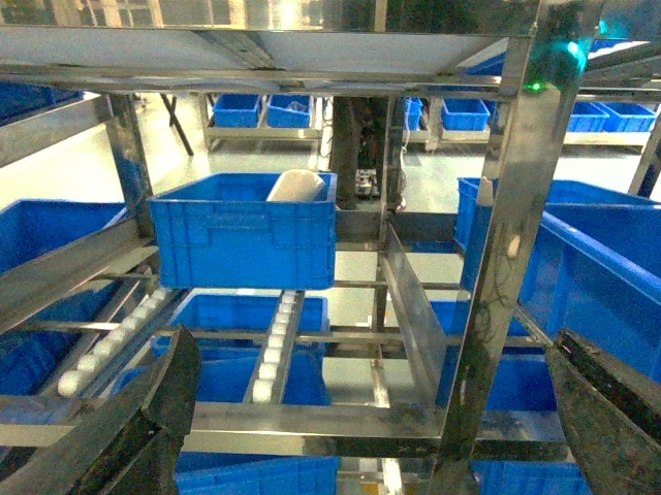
### From this vantage point, how far off is the smaller blue bin located at column 244, row 241? Tell me briefly.
Maybe 71.4 cm.

### Find a roller track. Give the pixel, then the depth in centimetres.
column 275, row 350, 57.8 cm

